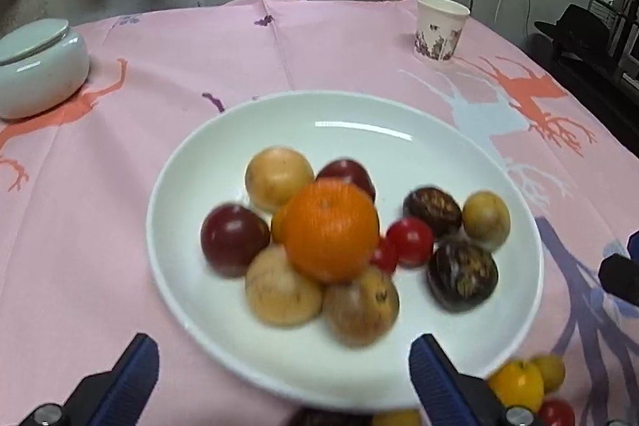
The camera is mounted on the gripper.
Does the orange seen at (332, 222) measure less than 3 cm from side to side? No.
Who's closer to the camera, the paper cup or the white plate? The white plate.
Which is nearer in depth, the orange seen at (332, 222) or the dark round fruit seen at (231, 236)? The orange.
